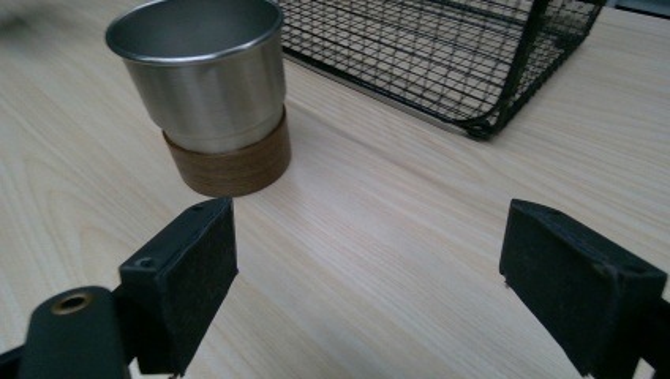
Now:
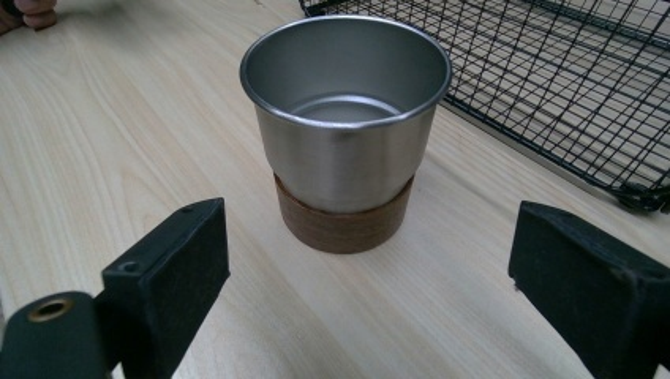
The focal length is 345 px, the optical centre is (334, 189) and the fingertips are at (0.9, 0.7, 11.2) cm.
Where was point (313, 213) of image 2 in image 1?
[196, 157]
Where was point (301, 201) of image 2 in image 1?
[186, 149]
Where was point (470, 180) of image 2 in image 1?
[350, 131]
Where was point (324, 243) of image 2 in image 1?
[214, 188]
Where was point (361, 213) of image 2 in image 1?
[239, 151]
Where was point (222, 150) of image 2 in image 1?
[127, 132]
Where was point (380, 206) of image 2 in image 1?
[257, 142]
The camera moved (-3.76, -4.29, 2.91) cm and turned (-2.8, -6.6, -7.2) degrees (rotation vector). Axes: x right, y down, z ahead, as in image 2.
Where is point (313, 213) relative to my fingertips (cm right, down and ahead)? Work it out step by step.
Match in image 1: (196, 157)
Lens distortion: small
With the camera's turn undone = (196, 157) rotated by (2.8, 6.6, 7.2) degrees = (245, 127)
Parallax in y = 127 - 213 = -86 px
Pixels from centre = 127 - 189 = -62 px
Depth = (focal length × move down - pixels from centre × move ahead) / parallax = (345 × (-4.29) - (-62) × 2.91) / (-86) = (-1480.05 - (-180.42)) / (-86) = -1299.63 / (-86) = 15.1 cm
Right of the camera = (x - centre x) × depth / focal length = (313 - 334) × 15.1 / 345 = -0.9 cm
Down from the camera = (y - centre y) × depth / focal length = (213 - 189) × 15.1 / 345 = 1.1 cm
From the fingertips = (right, down, depth) - fingertips = (-0.9, 1.1, 15.1) - (0.9, 0.7, 11.2) = (-1.8, 0.4, 3.9) cm
Between the fingers? no
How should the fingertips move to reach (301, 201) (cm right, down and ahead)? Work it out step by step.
Match in image 1: (186, 149)
Lens distortion: small
With the camera's turn undone = (186, 149) rotated by (2.8, 6.6, 7.2) degrees = (237, 119)
Parallax in y = 119 - 201 = -82 px
Pixels from centre = 119 - 189 = -70 px
Depth = (focal length × move down - pixels from centre × move ahead) / parallax = (345 × (-4.29) - (-70) × 2.91) / (-82) = (-1480.05 - (-203.7)) / (-82) = -1276.35 / (-82) = 15.6 cm
Right of the camera = (x - centre x) × depth / focal length = (301 - 334) × 15.6 / 345 = -1.5 cm
Down from the camera = (y - centre y) × depth / focal length = (201 - 189) × 15.6 / 345 = 0.5 cm
From the fingertips = (right, down, depth) - fingertips = (-1.5, 0.5, 15.6) - (0.9, 0.7, 11.2) = (-2.4, -0.2, 4.4) cm
Between the fingers? no
